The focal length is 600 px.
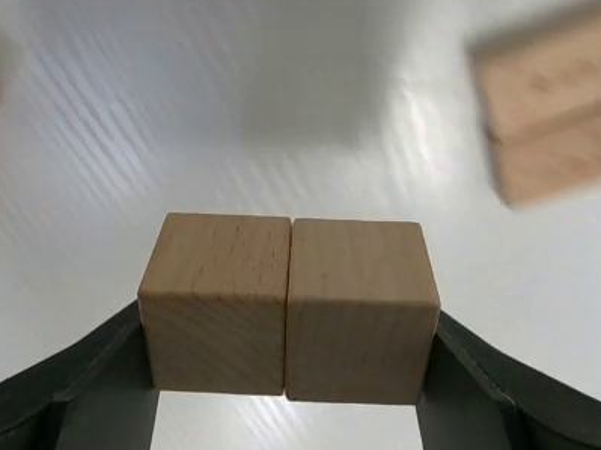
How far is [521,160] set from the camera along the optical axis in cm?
17.9

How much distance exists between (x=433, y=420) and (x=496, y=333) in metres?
0.12

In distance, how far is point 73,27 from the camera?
6.67 inches

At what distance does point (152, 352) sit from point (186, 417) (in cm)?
14.0

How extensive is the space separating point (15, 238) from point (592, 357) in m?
0.23

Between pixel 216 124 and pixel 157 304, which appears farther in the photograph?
pixel 216 124

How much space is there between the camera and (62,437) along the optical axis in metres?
0.08

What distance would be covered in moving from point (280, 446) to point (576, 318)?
13.6 centimetres

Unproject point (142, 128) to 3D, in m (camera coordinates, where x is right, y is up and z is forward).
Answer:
(-0.050, 0.030, 0.186)

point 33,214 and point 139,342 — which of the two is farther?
point 33,214

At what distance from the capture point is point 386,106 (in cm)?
18.4

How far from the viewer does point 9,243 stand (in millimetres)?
206

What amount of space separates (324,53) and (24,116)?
0.10 meters

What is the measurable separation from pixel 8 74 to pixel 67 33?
2.3 cm

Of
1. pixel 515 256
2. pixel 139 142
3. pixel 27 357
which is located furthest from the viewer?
pixel 27 357

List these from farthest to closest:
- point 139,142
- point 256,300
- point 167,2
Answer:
point 139,142 > point 167,2 > point 256,300

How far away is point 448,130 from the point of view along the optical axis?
18.8 cm

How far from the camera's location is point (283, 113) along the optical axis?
184 millimetres

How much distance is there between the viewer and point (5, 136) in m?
0.19

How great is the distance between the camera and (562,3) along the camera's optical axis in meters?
0.17

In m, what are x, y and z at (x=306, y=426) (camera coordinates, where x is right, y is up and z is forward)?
(0.003, -0.088, 0.258)

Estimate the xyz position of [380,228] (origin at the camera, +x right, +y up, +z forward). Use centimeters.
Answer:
(1.8, -0.1, 13.5)

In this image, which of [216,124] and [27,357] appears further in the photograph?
[27,357]
